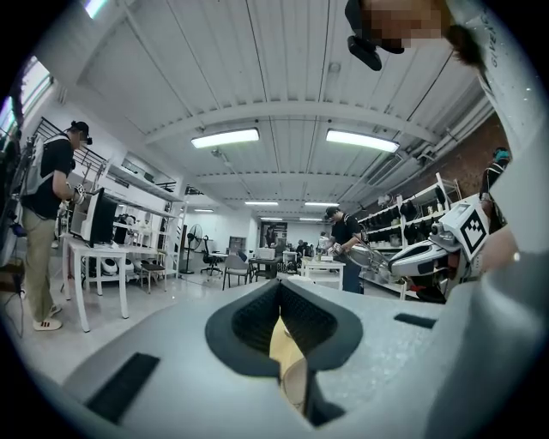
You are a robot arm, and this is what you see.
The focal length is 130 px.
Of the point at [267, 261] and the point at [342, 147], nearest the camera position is the point at [342, 147].
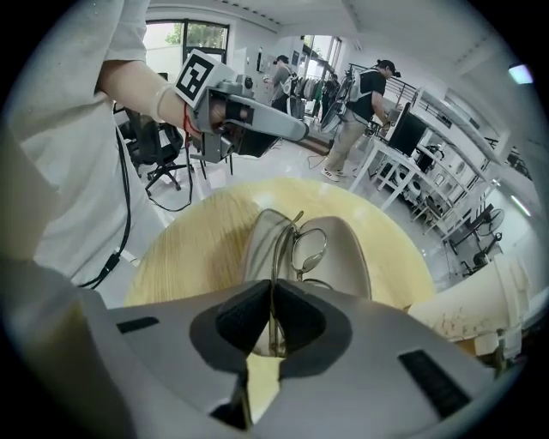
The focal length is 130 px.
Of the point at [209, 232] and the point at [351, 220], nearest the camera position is the point at [209, 232].
